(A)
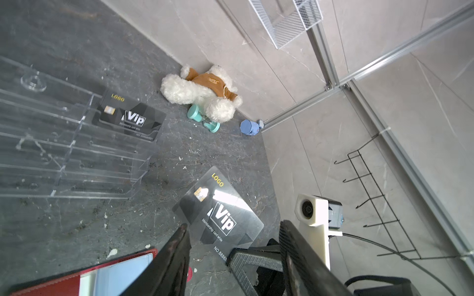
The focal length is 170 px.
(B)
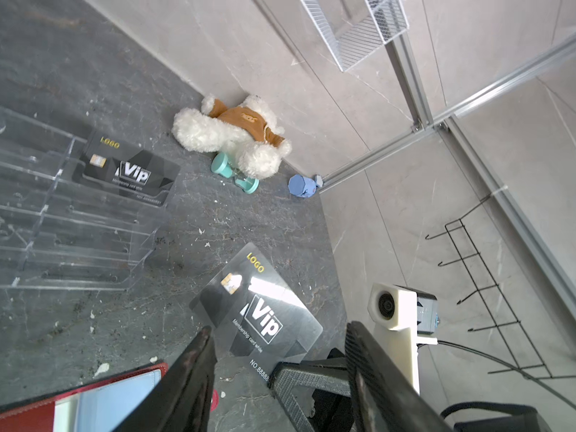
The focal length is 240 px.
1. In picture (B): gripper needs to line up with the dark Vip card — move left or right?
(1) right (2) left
2
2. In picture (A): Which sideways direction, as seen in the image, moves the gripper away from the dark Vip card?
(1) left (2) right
2
